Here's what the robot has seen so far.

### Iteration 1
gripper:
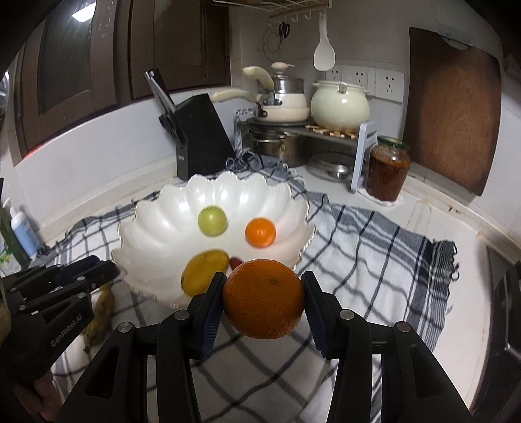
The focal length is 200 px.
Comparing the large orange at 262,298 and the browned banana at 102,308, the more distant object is the browned banana.
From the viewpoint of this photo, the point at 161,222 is 0.323 metres away.
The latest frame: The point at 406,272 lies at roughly 0.245 metres from the camera.

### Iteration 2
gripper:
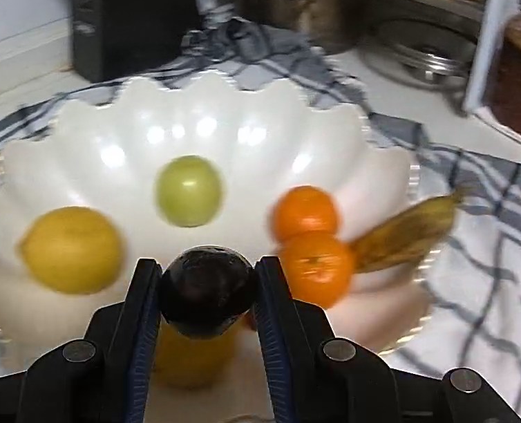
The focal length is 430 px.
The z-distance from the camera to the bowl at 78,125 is 0.300 metres.
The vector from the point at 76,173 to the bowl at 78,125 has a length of 0.037 metres.
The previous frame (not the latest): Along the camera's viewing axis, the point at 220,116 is 0.541 metres out.
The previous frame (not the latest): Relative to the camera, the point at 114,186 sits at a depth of 0.441 metres.
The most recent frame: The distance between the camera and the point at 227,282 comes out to 0.117 metres.
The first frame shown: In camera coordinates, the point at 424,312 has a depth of 0.185 metres.
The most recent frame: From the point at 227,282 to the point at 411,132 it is 0.314 metres.
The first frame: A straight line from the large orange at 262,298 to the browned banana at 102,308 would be 0.246 metres long.
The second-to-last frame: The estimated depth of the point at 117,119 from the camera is 0.374 metres.
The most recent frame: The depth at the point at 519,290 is 0.269 metres.
